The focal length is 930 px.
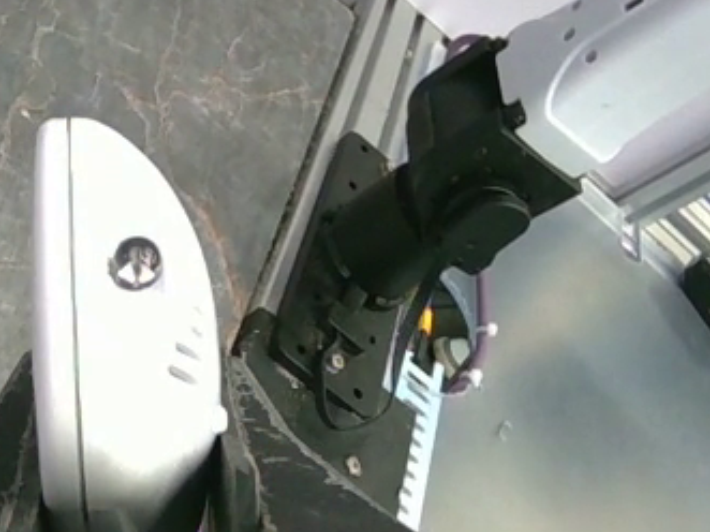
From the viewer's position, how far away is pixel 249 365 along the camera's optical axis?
1.533 ft

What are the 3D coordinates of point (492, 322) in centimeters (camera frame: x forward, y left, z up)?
(62.0, -8.3, -3.6)

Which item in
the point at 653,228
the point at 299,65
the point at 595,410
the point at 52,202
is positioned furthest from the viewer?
the point at 653,228

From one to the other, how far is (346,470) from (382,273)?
111 millimetres

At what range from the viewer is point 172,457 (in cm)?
9.9

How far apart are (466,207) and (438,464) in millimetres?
157

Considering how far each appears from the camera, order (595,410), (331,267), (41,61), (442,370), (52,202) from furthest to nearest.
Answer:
(595,410) → (442,370) → (331,267) → (41,61) → (52,202)

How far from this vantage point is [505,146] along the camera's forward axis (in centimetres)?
44.5

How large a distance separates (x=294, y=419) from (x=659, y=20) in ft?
0.793

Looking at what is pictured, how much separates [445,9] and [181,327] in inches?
28.66

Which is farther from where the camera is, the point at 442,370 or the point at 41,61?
the point at 442,370

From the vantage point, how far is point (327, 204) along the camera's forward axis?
55.9 cm

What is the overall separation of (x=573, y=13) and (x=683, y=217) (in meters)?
0.556

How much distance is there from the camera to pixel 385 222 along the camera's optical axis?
1.678ft

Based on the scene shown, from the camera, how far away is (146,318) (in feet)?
0.318

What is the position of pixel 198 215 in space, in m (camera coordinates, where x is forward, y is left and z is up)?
(0.495, 0.085, 0.027)

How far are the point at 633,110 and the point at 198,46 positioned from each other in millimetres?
260

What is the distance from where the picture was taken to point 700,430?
0.771 metres

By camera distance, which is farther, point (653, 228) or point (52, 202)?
point (653, 228)

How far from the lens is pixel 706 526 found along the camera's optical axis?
0.706 meters

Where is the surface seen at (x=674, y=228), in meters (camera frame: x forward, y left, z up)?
(0.927, -0.284, 0.035)

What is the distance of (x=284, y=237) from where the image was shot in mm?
535
